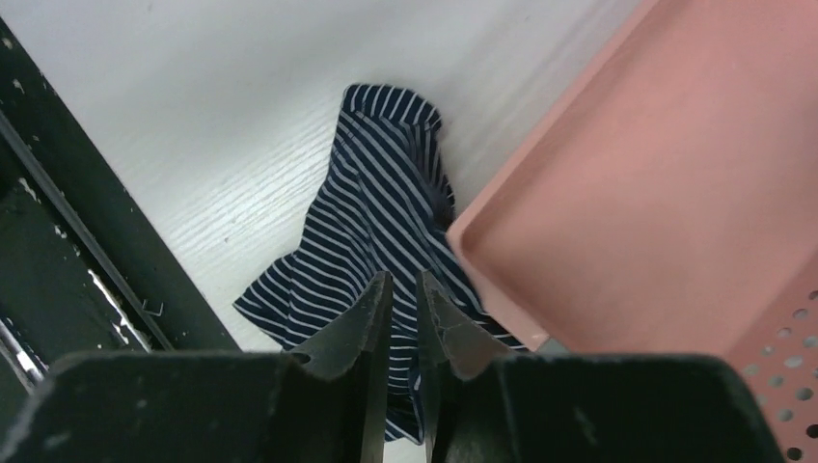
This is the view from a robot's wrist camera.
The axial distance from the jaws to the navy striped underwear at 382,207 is 0.069 meters.
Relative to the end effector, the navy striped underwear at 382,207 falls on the left.
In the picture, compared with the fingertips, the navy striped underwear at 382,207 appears higher.
